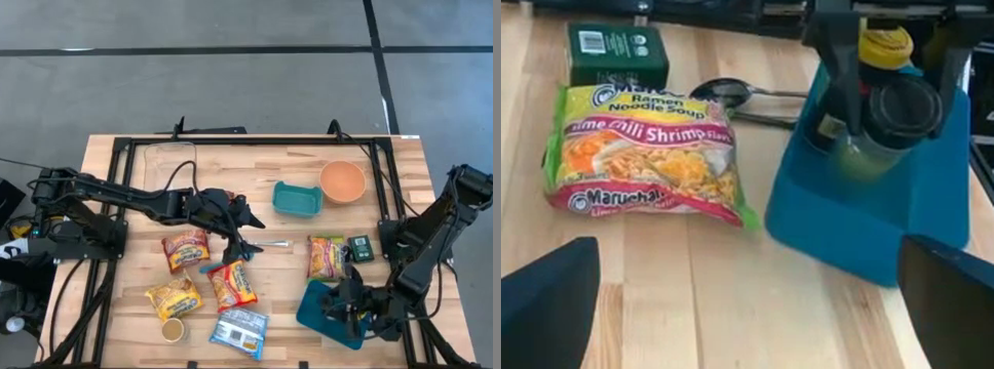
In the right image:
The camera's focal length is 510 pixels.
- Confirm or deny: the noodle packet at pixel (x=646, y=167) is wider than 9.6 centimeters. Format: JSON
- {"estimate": true}
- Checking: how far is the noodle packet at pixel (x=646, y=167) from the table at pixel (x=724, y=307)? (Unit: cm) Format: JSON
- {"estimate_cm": 10}
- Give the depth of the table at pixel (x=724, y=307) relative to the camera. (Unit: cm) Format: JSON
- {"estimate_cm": 32}
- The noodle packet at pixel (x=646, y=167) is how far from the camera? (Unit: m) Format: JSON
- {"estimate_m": 0.33}
